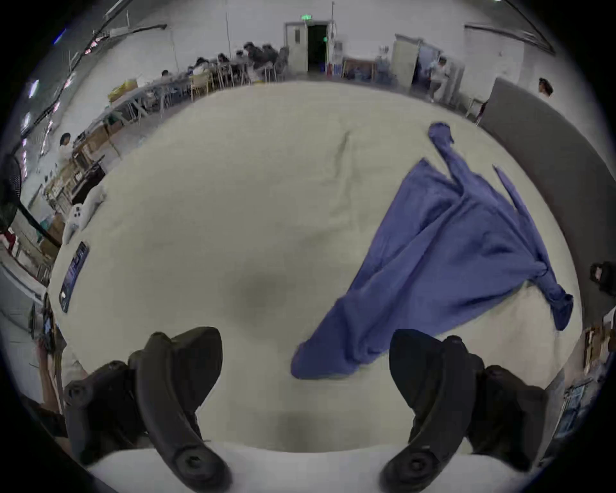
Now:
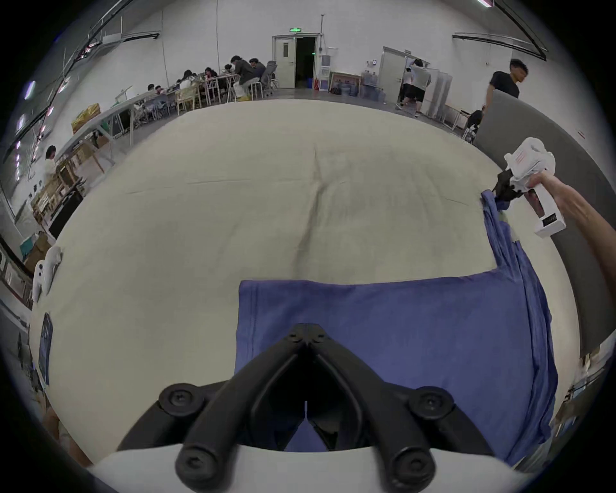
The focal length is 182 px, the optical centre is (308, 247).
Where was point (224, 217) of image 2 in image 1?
[283, 136]
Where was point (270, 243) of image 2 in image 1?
[320, 147]
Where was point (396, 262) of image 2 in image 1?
[403, 164]
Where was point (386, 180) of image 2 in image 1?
[394, 129]
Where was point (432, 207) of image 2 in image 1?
[429, 147]
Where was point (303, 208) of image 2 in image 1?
[339, 135]
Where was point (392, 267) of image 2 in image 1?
[401, 166]
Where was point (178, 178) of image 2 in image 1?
[233, 121]
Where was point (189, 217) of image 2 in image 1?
[254, 137]
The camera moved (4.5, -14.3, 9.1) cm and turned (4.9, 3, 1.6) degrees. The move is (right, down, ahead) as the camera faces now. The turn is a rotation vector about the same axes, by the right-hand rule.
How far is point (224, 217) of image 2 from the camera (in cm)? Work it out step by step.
Same point in image 1: (283, 136)
Lens distortion: too large to triangulate
Depth by eye ≈ 23.0 cm
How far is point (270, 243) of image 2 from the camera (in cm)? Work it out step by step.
Same point in image 1: (320, 147)
Lens distortion: too large to triangulate
Depth by eye ≈ 20.8 cm
